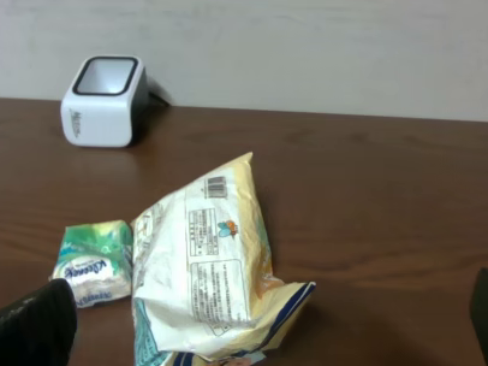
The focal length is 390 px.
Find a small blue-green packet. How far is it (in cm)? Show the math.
Position in the image: (93, 265)
Opposite edges: (57, 264), (130, 264)
Size in pixels = 130 − 57 = 73 px
True size ≈ 5.2 cm
Depth = focal length × true size / size in pixels = 390 × 5.2 / 73 = 27.8 cm
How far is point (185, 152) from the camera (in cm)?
49.4
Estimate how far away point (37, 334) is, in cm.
7.9
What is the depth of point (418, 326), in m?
0.281
